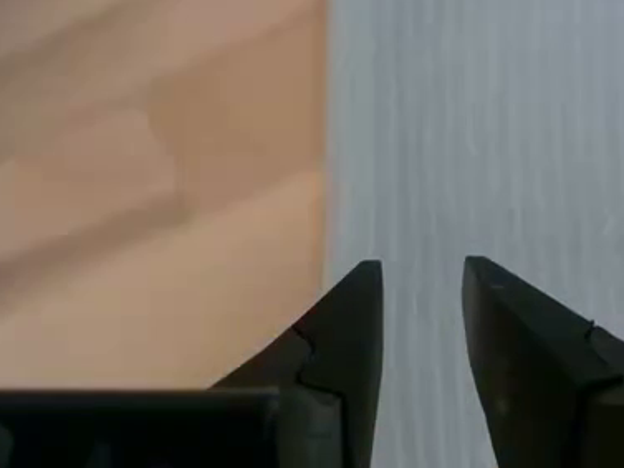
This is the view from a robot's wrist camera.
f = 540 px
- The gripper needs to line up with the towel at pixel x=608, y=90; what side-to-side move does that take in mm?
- 74 mm to the right
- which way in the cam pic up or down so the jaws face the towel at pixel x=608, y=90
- up
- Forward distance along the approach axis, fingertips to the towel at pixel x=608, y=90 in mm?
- about 90 mm
